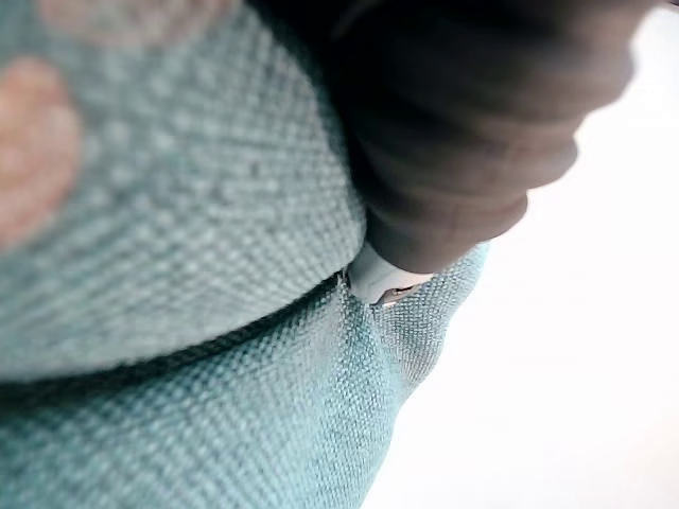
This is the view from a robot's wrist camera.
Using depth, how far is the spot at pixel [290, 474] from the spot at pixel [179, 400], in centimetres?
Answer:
Around 4.2 cm
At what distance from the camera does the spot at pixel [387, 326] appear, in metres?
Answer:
Around 0.115 m
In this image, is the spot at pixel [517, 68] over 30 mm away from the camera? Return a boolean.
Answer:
True
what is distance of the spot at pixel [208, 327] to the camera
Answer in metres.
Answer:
Around 0.066 m
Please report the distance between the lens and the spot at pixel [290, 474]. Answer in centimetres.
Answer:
Around 8.7 cm
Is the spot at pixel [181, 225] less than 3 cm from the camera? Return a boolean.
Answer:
False
